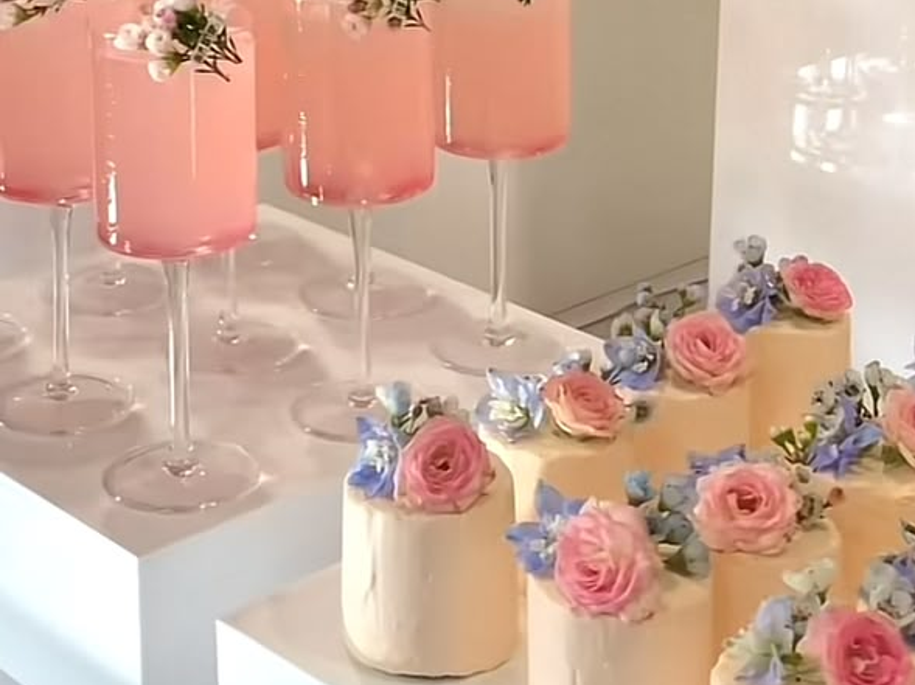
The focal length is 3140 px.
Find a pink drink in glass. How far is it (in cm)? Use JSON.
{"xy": [174, 156], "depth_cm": 131.3}
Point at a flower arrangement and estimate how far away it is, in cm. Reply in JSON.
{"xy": [612, 547], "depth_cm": 109.2}
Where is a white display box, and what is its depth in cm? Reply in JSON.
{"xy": [614, 73], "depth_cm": 189.7}
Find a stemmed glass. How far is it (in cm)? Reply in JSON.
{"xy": [176, 210], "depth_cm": 132.1}
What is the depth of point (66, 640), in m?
1.315
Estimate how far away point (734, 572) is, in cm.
113.2
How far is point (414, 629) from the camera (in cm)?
115.9
